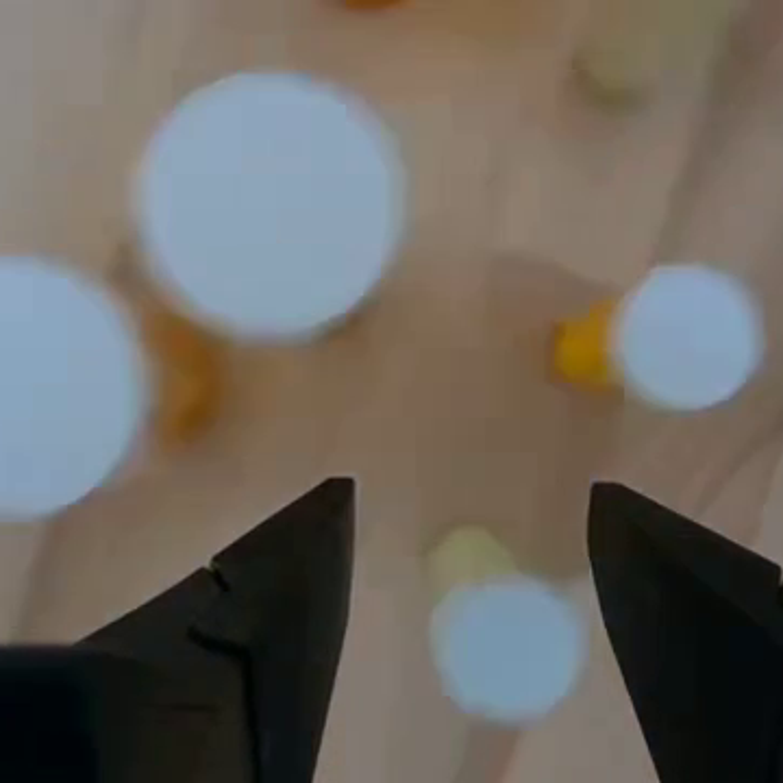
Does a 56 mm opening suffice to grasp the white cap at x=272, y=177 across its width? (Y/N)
Y
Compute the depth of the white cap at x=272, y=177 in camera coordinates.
117 mm
